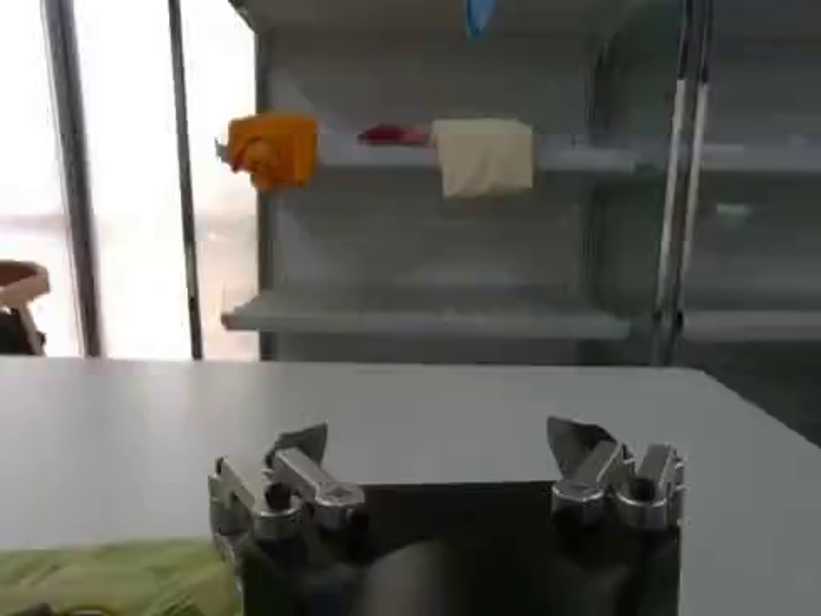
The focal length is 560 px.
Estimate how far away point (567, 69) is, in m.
1.473
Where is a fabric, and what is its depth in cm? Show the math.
Location: (483, 146)
Opposite edges: (439, 158), (531, 158)
Span in the image = 531 − 439 = 92 px
Physical span ≈ 19.0 cm
Depth = focal length × physical span ÷ span in the image = 560 × 19.0 ÷ 92 = 115.7 cm
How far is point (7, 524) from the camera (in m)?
0.352
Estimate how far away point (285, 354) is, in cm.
160.3
